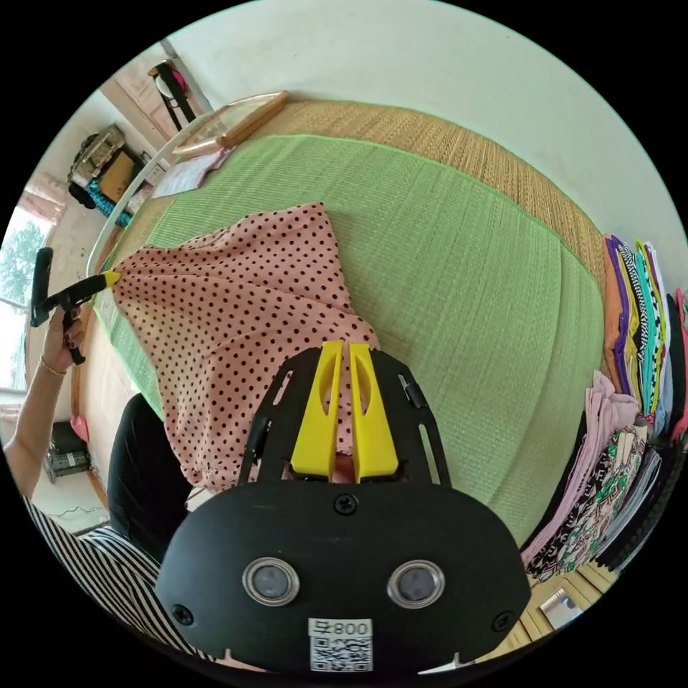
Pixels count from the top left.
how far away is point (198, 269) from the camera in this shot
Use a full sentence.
Point (198, 269) lies at roughly 0.164 meters from the camera.
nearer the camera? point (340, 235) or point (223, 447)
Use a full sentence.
Of point (340, 235) and point (223, 447), the camera is closer to point (223, 447).
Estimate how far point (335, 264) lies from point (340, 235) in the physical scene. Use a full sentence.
A string stretched from point (340, 235) to point (335, 264) would measure 0.045 meters.
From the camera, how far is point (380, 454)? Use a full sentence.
The depth at point (380, 454) is 0.063 meters.
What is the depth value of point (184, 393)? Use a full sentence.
The depth at point (184, 393) is 0.162 meters.
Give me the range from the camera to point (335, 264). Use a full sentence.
The z-distance from the camera to point (335, 264) is 0.169 meters.
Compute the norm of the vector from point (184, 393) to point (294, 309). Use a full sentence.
A string stretched from point (184, 393) to point (294, 309) would measure 0.144 meters.
